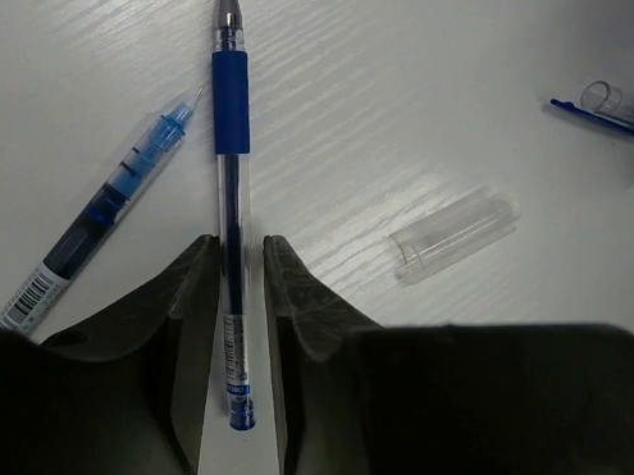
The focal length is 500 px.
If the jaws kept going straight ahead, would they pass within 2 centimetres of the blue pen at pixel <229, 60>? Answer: no
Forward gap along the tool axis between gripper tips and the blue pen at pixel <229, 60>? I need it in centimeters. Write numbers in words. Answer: three centimetres
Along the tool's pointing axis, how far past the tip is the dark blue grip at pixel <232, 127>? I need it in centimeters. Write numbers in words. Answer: two centimetres
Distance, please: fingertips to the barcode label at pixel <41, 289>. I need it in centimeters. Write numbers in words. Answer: six centimetres
